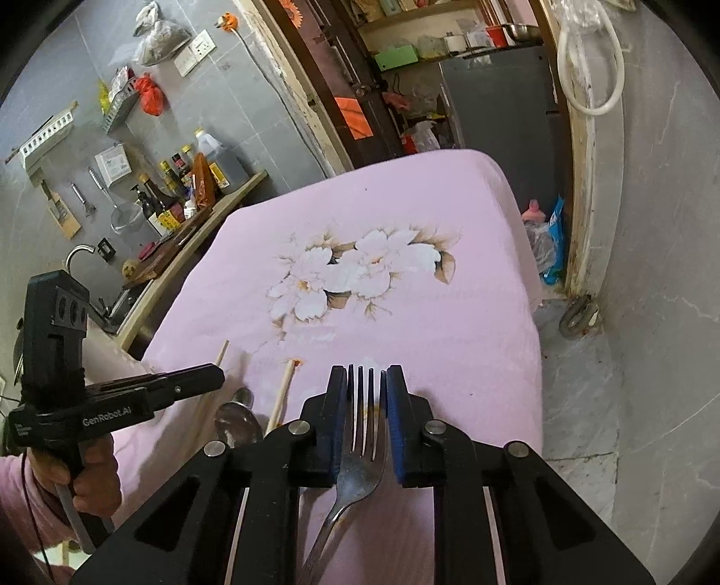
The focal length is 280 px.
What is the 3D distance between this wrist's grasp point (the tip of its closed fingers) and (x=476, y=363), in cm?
6.4

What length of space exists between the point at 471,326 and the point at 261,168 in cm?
85.0

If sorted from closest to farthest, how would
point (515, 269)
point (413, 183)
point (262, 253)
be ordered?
point (515, 269)
point (413, 183)
point (262, 253)

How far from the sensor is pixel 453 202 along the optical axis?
0.811 feet

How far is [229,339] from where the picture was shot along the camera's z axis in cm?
25.1

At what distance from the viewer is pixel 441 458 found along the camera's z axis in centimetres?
6.8

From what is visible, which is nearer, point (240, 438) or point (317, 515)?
point (317, 515)

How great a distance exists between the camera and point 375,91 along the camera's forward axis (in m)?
1.14

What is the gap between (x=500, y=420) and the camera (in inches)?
4.61

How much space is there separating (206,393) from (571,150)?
3.029 ft

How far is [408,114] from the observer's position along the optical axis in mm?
1438

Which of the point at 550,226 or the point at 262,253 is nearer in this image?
the point at 262,253

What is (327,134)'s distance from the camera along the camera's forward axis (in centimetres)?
65.5

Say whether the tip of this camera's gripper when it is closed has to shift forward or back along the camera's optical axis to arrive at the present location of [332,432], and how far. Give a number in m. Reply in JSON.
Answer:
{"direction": "back", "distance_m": 0.048}

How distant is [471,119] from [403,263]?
3.009 feet

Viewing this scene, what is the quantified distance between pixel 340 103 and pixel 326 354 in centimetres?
147.0

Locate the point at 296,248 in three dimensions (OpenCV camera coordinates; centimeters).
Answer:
(-7.6, -6.5, 31.2)

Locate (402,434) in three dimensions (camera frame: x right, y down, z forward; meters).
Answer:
(0.012, 0.041, 0.079)

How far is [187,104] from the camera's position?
1.931 ft

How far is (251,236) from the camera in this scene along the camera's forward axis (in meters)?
0.40

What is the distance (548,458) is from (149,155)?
1.80m

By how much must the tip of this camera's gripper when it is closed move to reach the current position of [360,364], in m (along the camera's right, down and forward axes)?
(-0.002, 0.001, 0.042)

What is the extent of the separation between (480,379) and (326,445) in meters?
0.10

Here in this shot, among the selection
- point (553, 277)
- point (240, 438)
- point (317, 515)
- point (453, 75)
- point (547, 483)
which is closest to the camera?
point (547, 483)

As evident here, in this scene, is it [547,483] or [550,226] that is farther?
[550,226]

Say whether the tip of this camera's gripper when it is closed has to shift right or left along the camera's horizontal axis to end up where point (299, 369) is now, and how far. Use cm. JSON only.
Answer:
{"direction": "left", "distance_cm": 4.5}

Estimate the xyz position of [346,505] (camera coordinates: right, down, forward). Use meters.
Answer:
(-0.007, 0.098, 0.109)
